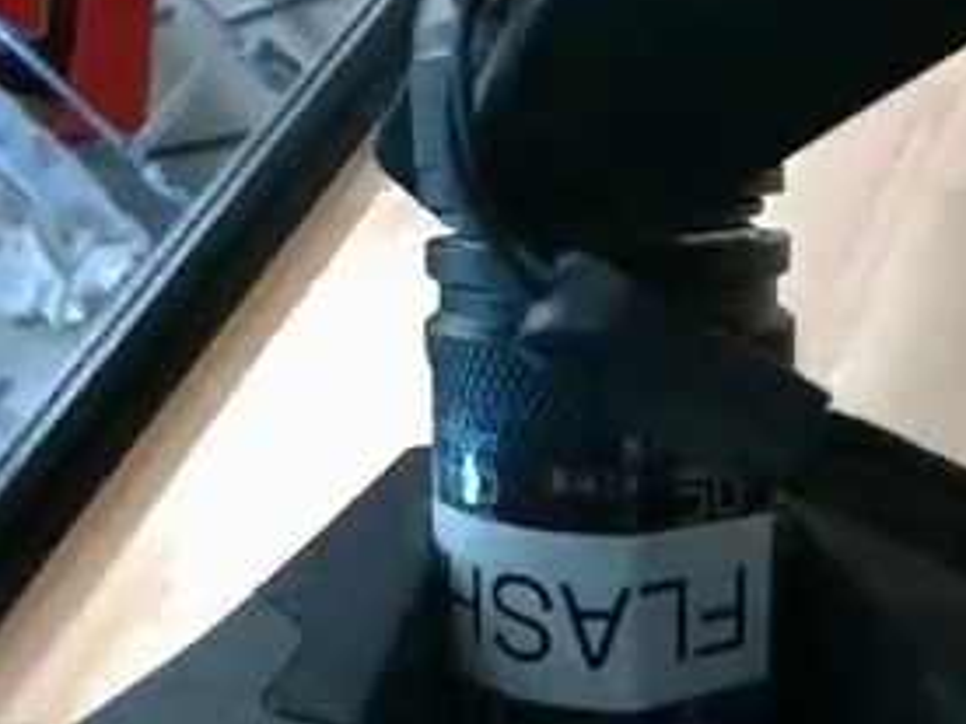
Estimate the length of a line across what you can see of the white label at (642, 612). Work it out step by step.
True size ≈ 2.2 cm
Endpoints: (453, 606), (768, 616)
Size in the image = √((768 − 453)² + (616 − 606)²) = 315 px
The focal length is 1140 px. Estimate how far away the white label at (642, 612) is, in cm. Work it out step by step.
Distance from the camera = focal length × true size ÷ size in the image = 1140 × 2.2 ÷ 315 = 8.0 cm
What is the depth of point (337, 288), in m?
0.305
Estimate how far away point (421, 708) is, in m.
0.077
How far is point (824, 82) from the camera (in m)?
0.078
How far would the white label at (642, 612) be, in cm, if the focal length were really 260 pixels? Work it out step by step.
Distance from the camera = focal length × true size ÷ size in the image = 260 × 2.2 ÷ 315 = 1.8 cm
